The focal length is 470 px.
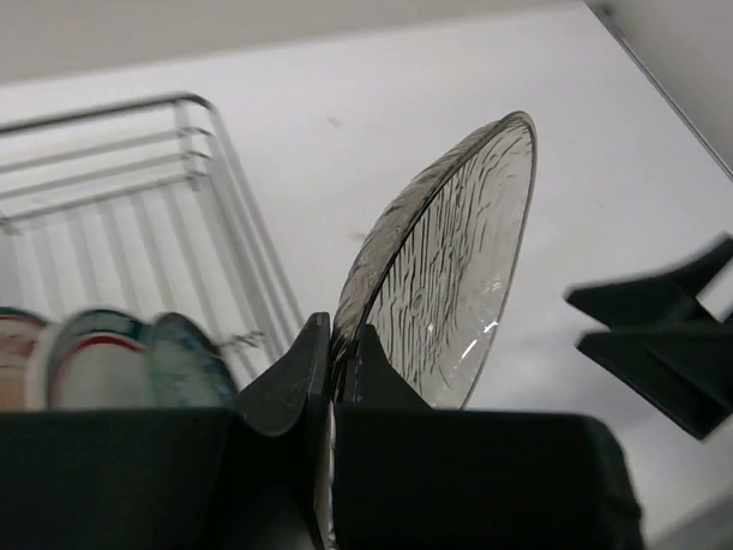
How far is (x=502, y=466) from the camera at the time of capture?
0.032 metres

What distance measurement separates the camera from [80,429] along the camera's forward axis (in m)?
0.033

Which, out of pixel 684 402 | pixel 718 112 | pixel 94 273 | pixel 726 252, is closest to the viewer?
pixel 684 402

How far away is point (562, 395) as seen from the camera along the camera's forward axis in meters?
0.484

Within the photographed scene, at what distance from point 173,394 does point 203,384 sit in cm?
5.3

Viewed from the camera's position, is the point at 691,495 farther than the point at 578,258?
No

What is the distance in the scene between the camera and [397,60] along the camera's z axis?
653 mm

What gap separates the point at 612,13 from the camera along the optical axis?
84.4 centimetres

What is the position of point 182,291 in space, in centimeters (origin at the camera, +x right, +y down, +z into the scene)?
(-18.0, 1.6, 46.1)

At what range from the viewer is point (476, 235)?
0.619 feet

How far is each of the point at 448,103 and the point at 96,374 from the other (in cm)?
52.6

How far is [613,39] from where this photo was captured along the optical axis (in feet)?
2.515

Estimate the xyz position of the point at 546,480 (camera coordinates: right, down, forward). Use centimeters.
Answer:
(1.2, 1.4, 3.1)

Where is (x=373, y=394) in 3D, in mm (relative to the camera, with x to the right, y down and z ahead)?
(1, 22, 86)

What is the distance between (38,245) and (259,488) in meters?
0.507

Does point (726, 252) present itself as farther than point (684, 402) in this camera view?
Yes

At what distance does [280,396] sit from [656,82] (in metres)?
0.882

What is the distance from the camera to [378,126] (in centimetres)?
59.6

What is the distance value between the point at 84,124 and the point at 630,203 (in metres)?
0.674

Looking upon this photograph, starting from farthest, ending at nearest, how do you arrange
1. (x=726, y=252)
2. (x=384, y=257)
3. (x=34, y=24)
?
(x=34, y=24), (x=726, y=252), (x=384, y=257)

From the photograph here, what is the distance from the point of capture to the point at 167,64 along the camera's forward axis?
578 mm

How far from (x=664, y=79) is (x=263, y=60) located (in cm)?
66.2

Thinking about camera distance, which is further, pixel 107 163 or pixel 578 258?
pixel 578 258
